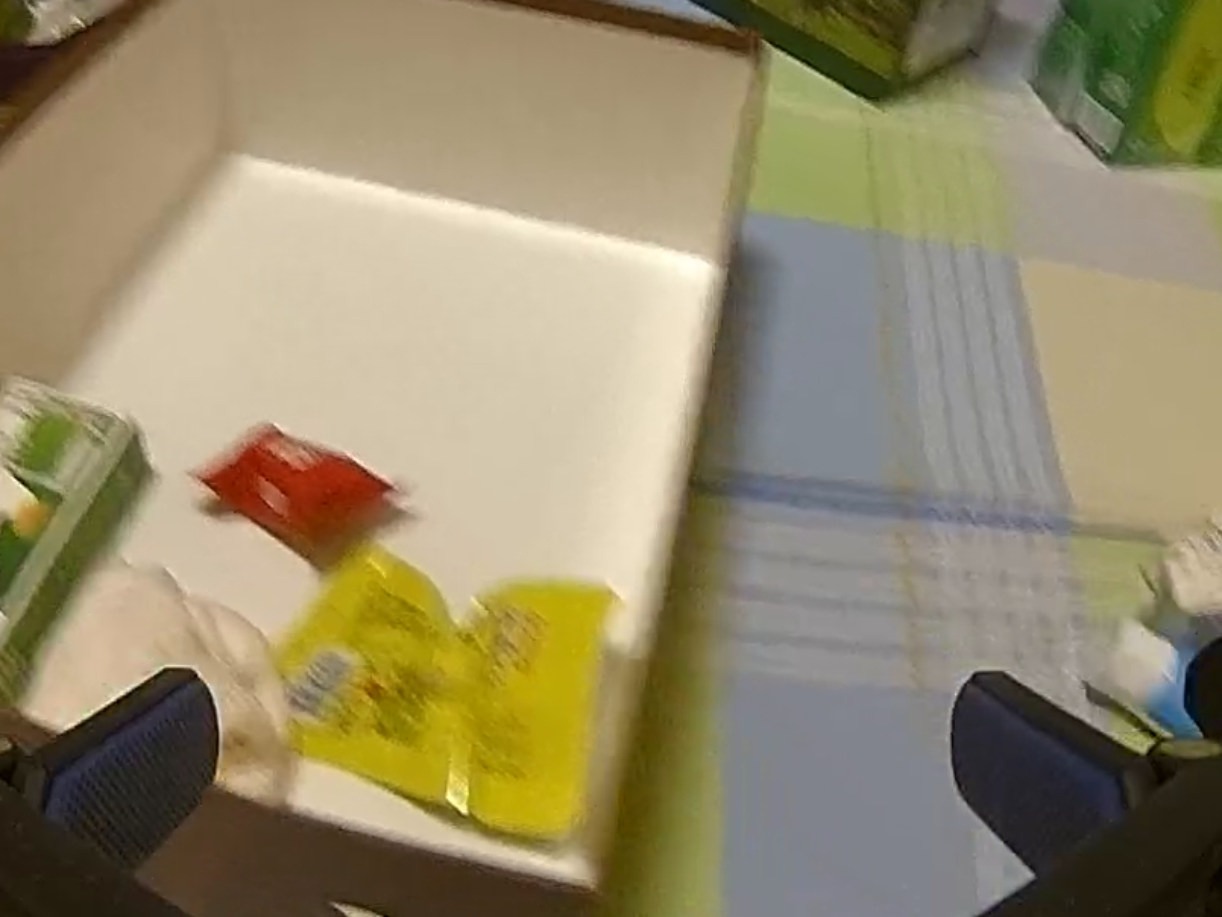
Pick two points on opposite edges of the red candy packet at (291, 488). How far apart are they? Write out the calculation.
Real span: about 3.4 cm
Edge pixels: (267, 530), (317, 445)
Span in pixels = sqrt((317 - 267)^2 + (530 - 445)^2) = 99 px
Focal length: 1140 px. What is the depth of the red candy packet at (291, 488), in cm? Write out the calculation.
Depth = focal length * real span / span in pixels = 1140 * 3.4 / 99 = 39.2 cm
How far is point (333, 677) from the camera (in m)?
0.341
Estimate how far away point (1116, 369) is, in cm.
49.9
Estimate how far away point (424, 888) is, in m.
0.208
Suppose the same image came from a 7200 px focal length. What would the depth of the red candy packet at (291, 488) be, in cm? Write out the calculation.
Depth = focal length * real span / span in pixels = 7200 * 3.4 / 99 = 247.3 cm
